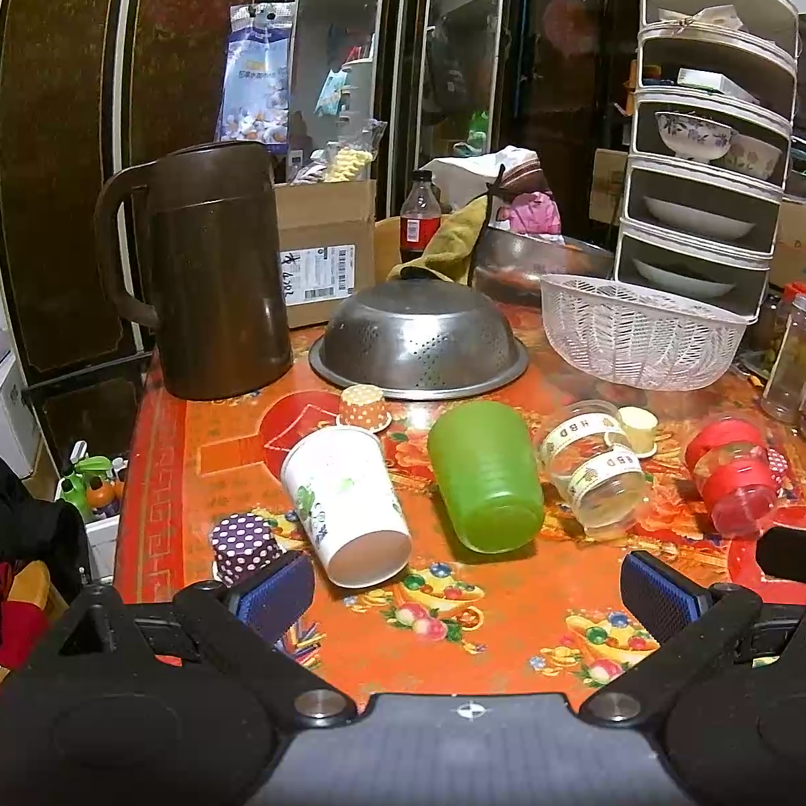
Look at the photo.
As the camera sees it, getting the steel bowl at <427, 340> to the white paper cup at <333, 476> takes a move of 37 mm left, 124 mm down and 220 mm back.
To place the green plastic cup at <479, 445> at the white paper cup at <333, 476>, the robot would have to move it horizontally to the left in the image.
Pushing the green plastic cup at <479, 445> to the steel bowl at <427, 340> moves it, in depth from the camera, farther
